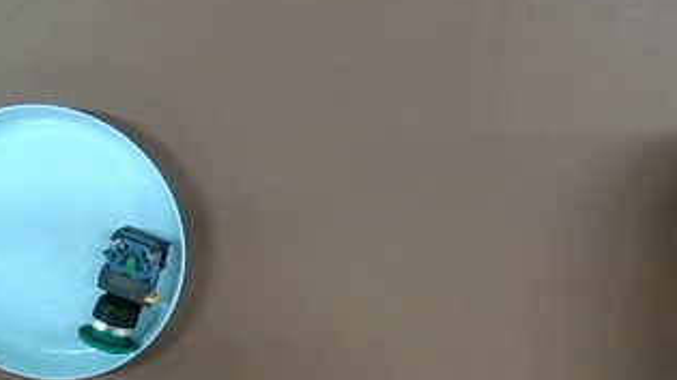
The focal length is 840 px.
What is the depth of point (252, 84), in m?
0.541
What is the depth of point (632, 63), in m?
0.529
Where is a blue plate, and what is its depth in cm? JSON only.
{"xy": [20, 200], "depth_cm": 56.0}
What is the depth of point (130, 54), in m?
0.540
